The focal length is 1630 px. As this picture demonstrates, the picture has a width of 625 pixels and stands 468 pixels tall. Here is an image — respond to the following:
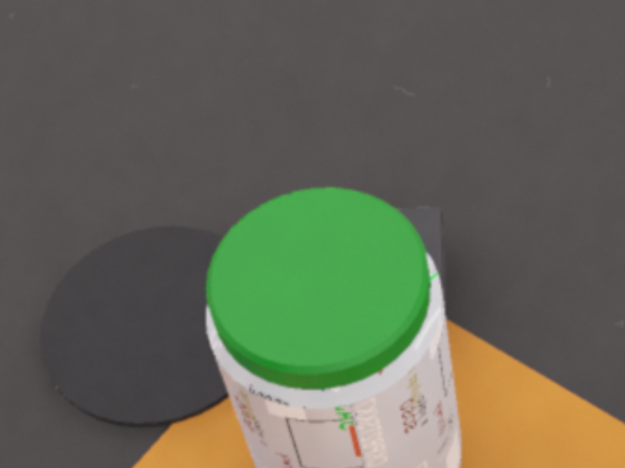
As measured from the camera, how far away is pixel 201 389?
71.9cm

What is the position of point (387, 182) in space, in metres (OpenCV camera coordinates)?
(0.036, -0.024, 0.777)

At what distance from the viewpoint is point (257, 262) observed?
1.915 feet

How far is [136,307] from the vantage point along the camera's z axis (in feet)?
2.458

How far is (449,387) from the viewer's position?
0.623m

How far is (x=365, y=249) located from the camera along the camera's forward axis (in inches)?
22.86

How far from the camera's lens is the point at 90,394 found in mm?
726

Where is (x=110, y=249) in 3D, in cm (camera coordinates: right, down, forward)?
(-9.3, 0.8, 77.0)

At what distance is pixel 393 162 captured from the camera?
0.783 meters

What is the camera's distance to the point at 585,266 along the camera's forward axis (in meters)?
0.734
